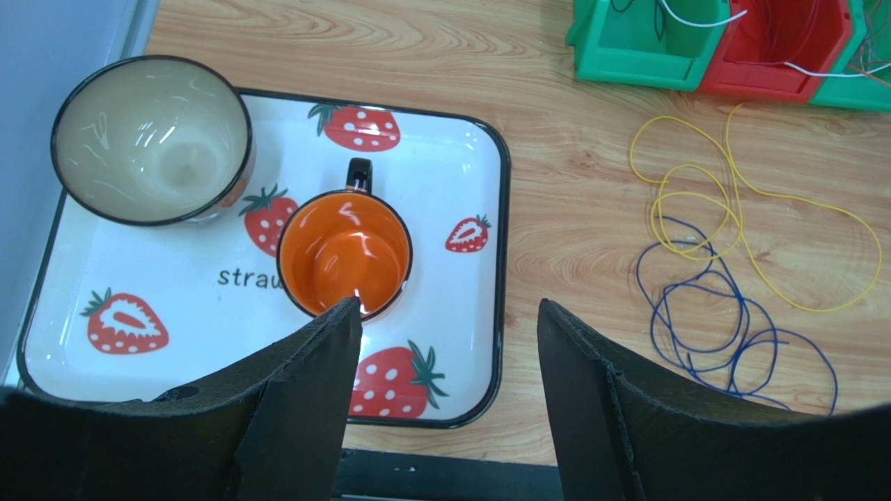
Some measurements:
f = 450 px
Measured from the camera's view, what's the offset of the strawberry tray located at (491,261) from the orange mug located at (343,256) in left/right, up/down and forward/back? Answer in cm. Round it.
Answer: 12 cm right / 0 cm down / 2 cm forward
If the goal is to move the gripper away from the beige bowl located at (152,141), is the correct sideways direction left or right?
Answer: right
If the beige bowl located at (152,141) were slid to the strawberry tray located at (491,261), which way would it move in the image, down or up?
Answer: down
